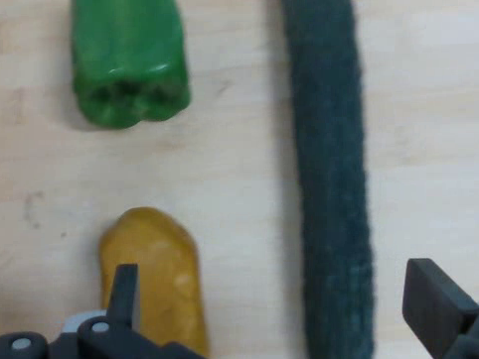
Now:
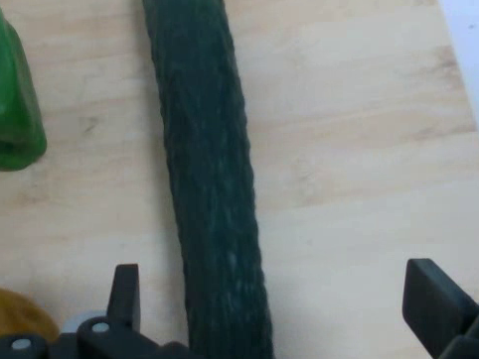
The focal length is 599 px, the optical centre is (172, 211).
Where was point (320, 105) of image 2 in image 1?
[424, 82]
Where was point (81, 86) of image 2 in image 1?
[216, 54]
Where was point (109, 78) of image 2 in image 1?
[240, 49]
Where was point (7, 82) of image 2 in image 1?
[173, 43]
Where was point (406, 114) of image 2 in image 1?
out of view
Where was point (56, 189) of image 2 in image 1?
[192, 139]
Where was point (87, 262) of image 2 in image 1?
[217, 200]
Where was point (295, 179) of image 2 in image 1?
[399, 143]
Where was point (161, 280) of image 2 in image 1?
[279, 219]
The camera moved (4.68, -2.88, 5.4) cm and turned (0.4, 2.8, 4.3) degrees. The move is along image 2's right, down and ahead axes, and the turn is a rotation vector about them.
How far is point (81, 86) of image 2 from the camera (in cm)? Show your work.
Match in image 1: (216, 54)
Lens distortion: small
Corrected for the turn = (216, 54) rotated by (-0.4, -2.8, -4.3) degrees = (175, 57)
Disparity in x = 175 - 81 = 94 px
Pixels from centre = 175 - 172 = 3 px
Depth = (focal length × move right - pixels from centre × move ahead) / disparity = (599 × 4.68 - 3 × 5.4) / 94 = (2803.32 - 16.2) / 94 = 2787.12 / 94 = 29.7 cm
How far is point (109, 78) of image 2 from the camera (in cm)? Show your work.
Match in image 1: (240, 49)
Lens distortion: small
Corrected for the turn = (240, 49) rotated by (-0.4, -2.8, -4.3) degrees = (198, 51)
Disparity in x = 198 - 109 = 89 px
Pixels from centre = 198 - 172 = 26 px
Depth = (focal length × move right - pixels from centre × move ahead) / disparity = (599 × 4.68 - 26 × 5.4) / 89 = (2803.32 - 140.4) / 89 = 2662.92 / 89 = 29.9 cm
